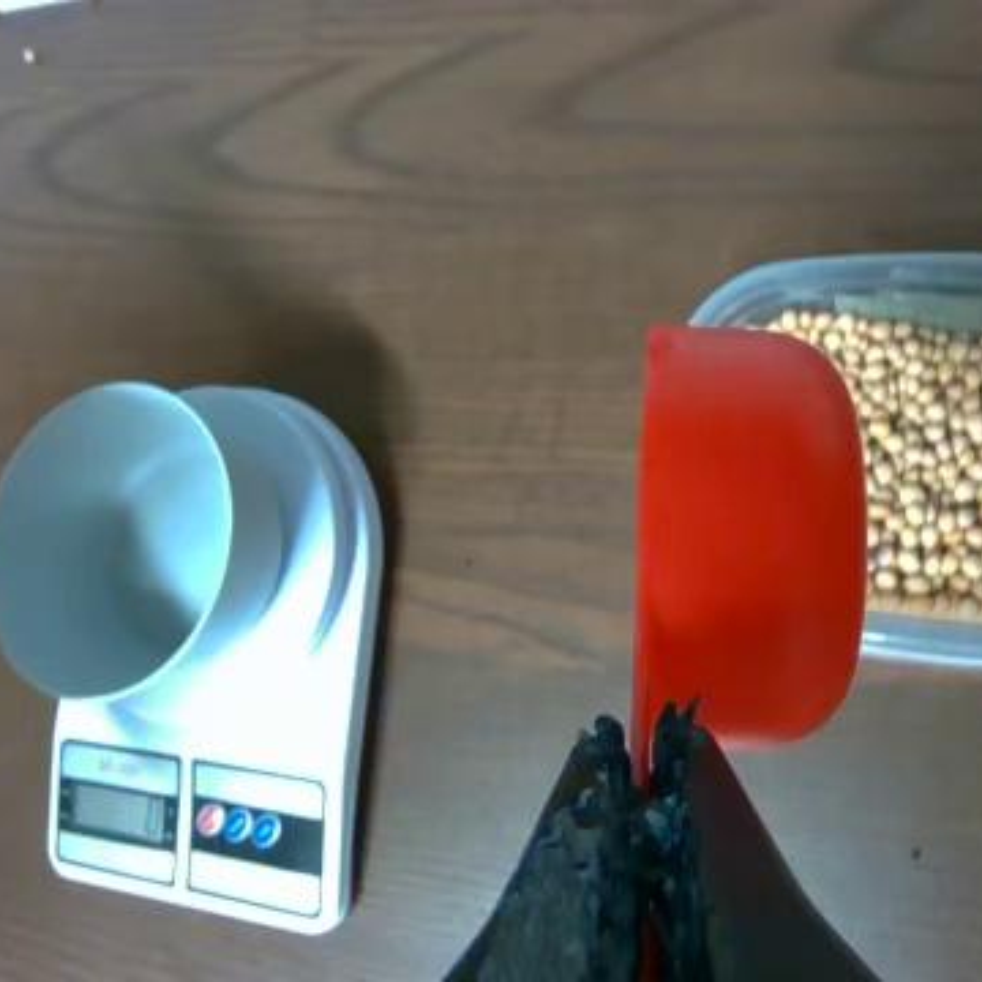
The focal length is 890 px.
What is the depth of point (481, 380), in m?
0.39
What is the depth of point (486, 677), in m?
0.36
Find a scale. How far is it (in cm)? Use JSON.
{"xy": [205, 767], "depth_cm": 37.1}
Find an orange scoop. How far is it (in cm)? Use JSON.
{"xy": [751, 454], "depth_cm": 11.2}
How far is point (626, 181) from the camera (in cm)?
38.3
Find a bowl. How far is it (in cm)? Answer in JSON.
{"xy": [958, 290], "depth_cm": 26.9}
